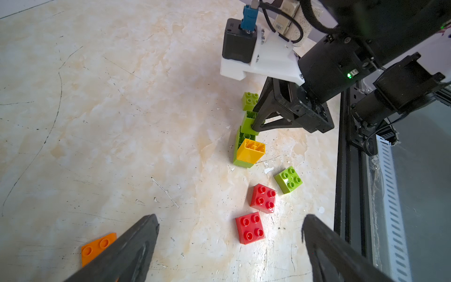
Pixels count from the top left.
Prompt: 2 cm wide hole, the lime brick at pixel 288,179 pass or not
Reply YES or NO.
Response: NO.

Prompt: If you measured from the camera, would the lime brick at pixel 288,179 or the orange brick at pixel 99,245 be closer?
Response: orange brick

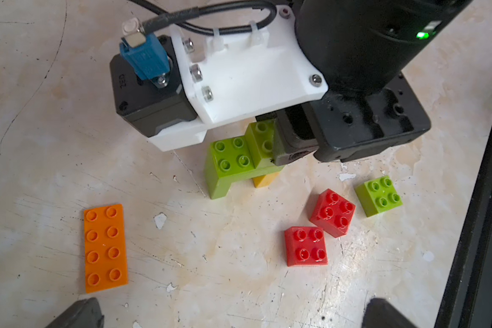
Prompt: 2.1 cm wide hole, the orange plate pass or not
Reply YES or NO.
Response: NO.

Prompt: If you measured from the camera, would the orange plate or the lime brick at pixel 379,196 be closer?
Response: orange plate

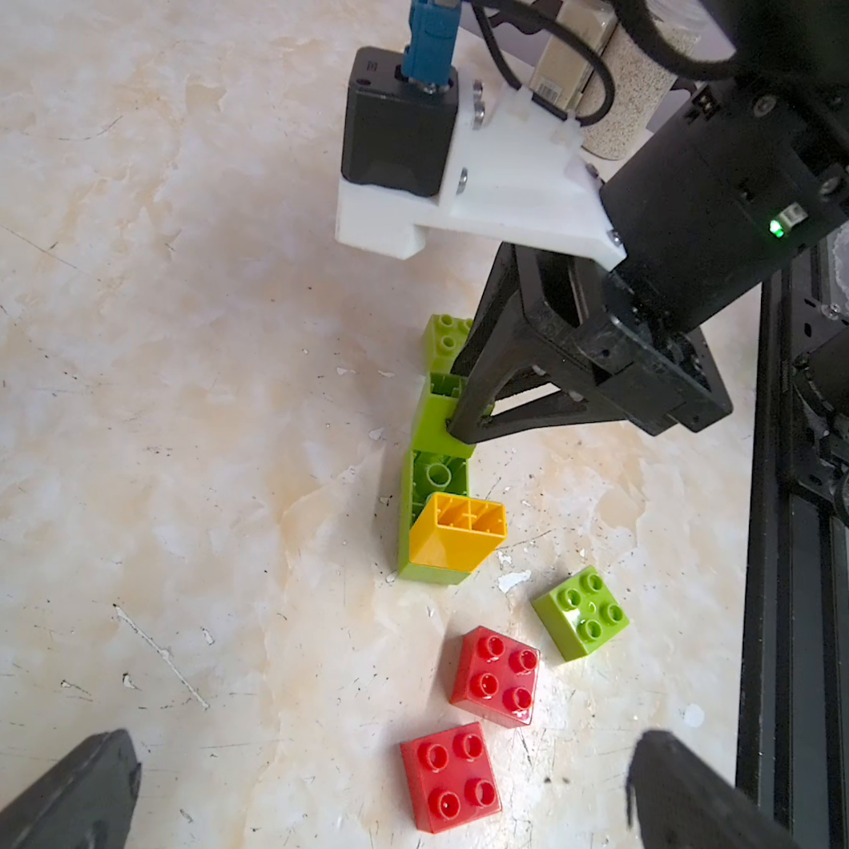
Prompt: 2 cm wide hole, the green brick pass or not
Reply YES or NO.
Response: NO.

